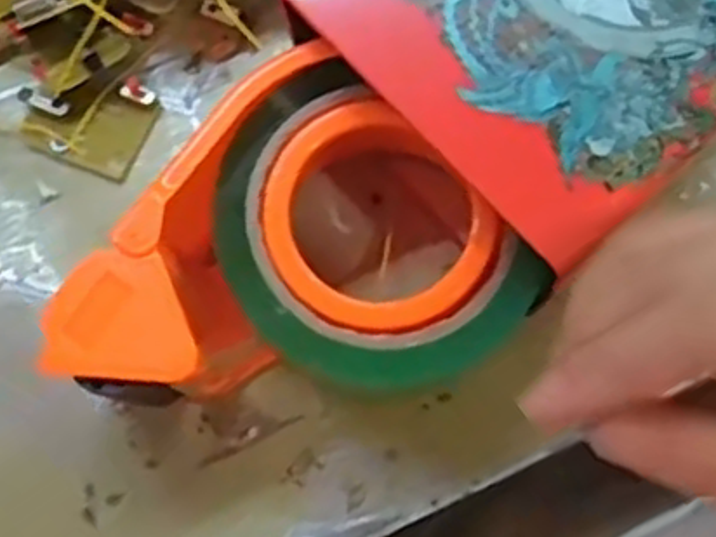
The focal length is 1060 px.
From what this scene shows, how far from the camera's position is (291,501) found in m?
0.365

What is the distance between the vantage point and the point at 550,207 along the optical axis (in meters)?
0.287

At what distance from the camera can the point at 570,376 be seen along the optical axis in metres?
0.234

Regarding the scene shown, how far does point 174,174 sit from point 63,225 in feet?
0.289

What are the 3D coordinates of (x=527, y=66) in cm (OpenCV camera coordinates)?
(4.8, -5.7, 29.3)

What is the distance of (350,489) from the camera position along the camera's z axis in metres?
0.362

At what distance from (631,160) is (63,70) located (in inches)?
8.11

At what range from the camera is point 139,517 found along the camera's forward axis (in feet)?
1.209

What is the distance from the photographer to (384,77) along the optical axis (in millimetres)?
296

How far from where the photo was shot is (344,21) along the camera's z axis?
29.9 cm

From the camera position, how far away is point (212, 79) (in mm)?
395

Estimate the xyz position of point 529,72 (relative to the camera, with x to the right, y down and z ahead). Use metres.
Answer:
(0.049, -0.056, 0.293)

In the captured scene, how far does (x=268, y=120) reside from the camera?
32.1cm

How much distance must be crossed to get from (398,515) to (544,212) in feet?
0.417

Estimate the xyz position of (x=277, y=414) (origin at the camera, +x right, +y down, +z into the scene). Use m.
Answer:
(-0.027, 0.049, 0.370)
